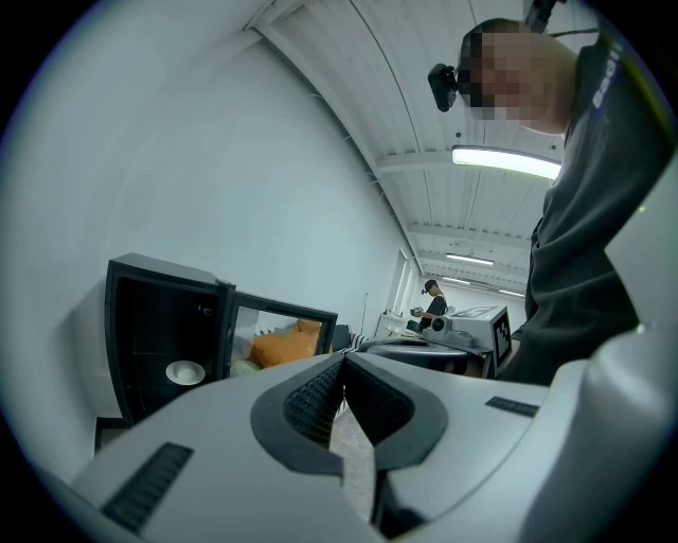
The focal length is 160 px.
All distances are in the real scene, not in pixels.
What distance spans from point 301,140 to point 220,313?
1419 millimetres

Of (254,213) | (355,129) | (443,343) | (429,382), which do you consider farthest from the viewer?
(355,129)

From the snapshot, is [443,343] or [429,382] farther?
[443,343]

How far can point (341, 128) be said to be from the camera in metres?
1.425

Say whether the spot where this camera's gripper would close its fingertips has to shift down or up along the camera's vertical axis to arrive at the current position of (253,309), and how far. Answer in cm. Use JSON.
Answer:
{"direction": "down", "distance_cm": 6.1}

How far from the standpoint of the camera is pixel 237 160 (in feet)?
2.573

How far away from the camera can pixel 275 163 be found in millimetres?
995

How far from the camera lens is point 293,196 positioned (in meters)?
1.189

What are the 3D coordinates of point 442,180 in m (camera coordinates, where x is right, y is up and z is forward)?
(1.427, 1.289, 1.833)

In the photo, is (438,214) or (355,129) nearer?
(355,129)

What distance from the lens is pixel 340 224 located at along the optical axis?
5.638 feet

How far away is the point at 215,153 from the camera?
2.177 ft

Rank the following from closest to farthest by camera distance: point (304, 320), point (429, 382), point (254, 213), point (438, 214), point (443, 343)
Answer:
point (429, 382)
point (443, 343)
point (304, 320)
point (254, 213)
point (438, 214)

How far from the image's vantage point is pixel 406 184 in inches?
86.22

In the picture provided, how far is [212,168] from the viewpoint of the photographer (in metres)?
0.682

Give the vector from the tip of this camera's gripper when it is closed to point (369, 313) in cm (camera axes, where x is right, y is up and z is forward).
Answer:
(49.6, -65.5, 259.9)

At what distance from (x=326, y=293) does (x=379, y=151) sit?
75.13 inches

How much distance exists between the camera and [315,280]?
1558 mm

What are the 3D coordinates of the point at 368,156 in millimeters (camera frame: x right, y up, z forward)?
(338, 1412, 1673)

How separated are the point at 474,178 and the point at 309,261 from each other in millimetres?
2311

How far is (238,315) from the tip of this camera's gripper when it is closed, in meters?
0.491

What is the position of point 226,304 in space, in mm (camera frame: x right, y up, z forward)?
(-339, -96, 413)

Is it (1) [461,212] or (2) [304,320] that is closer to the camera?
(2) [304,320]

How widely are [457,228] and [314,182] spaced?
2.957 meters

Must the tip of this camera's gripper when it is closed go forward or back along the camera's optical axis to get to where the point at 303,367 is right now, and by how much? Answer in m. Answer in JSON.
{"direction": "back", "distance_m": 0.022}

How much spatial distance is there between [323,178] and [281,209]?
57.8cm

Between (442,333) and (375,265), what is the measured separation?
8.088 ft
